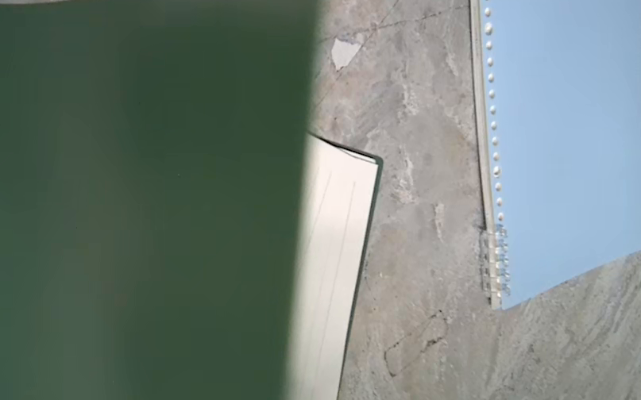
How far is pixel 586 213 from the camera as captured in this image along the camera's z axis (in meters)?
0.454

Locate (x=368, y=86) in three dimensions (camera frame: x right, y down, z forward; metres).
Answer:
(0.024, -0.061, 0.329)

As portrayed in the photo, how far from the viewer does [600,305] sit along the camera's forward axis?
1.558 feet

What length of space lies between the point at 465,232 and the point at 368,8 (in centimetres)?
15.1

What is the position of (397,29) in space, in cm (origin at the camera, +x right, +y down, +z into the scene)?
(4.1, -9.3, 34.0)

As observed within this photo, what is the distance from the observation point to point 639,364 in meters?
0.517

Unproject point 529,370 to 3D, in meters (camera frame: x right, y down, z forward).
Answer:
(0.147, 0.119, 0.430)

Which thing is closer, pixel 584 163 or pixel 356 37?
pixel 356 37

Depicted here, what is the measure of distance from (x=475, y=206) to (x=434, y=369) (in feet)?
0.344

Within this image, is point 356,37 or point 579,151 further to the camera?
point 579,151

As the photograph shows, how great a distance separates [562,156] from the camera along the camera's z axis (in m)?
0.432

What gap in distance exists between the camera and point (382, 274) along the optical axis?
342 mm

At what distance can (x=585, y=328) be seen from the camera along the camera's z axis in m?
0.465

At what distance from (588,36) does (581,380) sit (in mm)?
245

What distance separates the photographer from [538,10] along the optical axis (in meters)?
0.409

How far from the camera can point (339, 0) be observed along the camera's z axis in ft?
1.030

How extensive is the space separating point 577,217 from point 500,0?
0.165m

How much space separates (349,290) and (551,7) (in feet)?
0.781

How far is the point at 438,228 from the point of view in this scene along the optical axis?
14.48 inches

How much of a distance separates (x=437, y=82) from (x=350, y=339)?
158 mm
